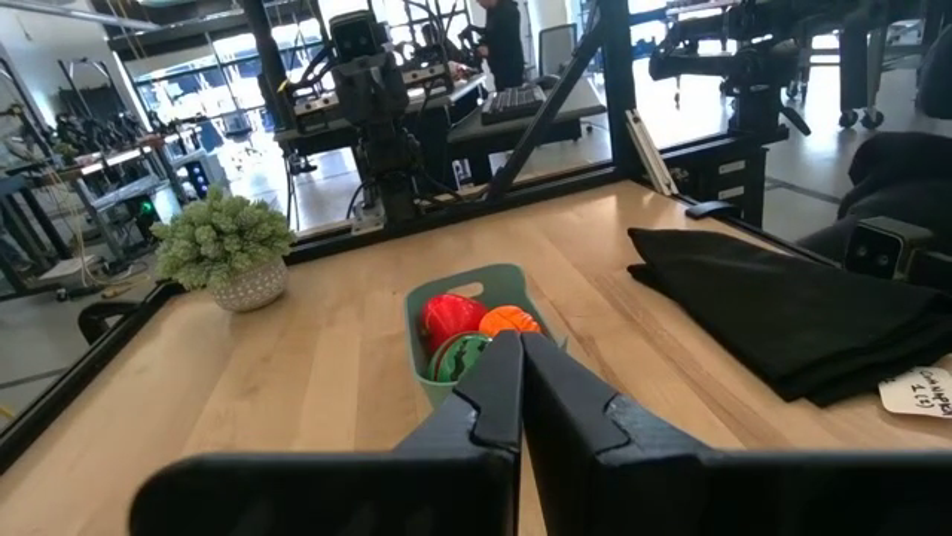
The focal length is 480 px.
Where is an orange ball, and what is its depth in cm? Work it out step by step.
Pixel: (507, 317)
Edges: (480, 324), (532, 317)
Span in pixels = √((532 − 480)² + (324 − 317)²) = 52 px
Actual span ≈ 3.9 cm
Distance = focal length × actual span / span in pixels = 480 × 3.9 / 52 = 36.0 cm
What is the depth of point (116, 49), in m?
4.019
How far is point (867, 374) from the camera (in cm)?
29.8
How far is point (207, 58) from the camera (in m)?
4.103
